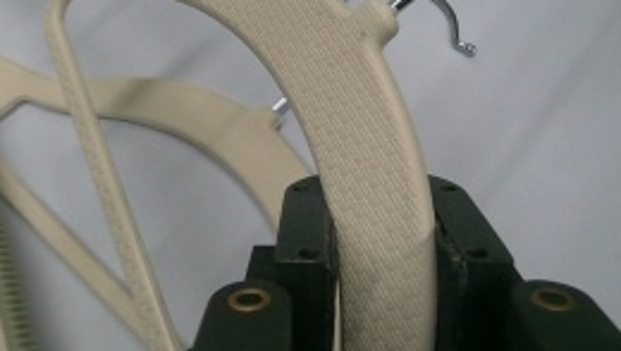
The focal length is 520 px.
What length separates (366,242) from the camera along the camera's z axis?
0.079 metres

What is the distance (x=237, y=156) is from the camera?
0.529 ft

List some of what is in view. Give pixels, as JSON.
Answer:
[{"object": "top hanger", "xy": [352, 94]}]

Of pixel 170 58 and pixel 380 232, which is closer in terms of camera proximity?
pixel 380 232

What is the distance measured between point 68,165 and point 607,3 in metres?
0.195

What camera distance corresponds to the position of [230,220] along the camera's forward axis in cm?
15.5

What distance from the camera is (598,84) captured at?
0.560ft

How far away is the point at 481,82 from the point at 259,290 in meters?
0.130

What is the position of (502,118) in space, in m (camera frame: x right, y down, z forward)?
(0.062, -0.018, 0.167)

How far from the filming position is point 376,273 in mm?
78

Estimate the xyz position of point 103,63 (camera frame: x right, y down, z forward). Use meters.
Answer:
(-0.073, -0.040, 0.183)

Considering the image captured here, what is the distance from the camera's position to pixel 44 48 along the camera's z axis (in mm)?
187

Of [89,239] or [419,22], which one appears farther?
[419,22]

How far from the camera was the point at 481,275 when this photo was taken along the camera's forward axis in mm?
67

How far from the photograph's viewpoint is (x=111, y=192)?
14.8cm

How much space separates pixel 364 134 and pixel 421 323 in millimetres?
29
